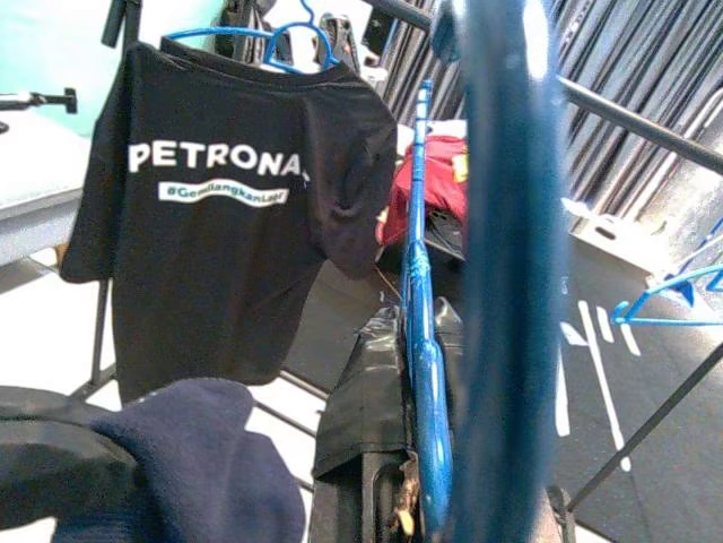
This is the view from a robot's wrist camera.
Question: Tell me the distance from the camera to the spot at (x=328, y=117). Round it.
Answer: approximately 23 inches

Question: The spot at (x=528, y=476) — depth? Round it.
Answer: approximately 2 inches

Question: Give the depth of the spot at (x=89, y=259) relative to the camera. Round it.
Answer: approximately 23 inches

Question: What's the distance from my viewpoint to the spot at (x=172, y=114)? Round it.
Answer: approximately 21 inches

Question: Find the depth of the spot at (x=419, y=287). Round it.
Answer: approximately 3 inches

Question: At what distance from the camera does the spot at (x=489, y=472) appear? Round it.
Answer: approximately 2 inches

